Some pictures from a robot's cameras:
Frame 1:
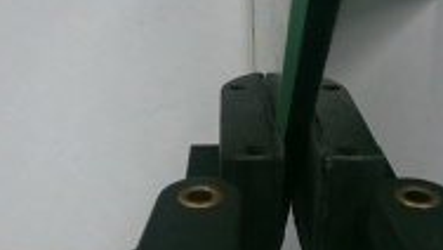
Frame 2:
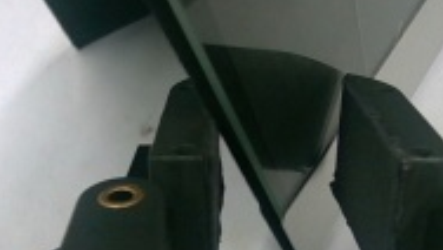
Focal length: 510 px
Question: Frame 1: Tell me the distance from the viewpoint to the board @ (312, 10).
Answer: 7.5 cm

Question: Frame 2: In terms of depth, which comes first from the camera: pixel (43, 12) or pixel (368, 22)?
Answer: Pixel (368, 22)

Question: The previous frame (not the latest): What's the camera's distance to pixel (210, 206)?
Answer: 7.5 cm

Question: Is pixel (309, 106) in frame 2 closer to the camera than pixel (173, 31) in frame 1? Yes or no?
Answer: Yes

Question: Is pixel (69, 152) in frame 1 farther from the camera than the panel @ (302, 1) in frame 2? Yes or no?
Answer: Yes

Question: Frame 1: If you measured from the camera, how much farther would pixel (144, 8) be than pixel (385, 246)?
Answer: 14.6 cm

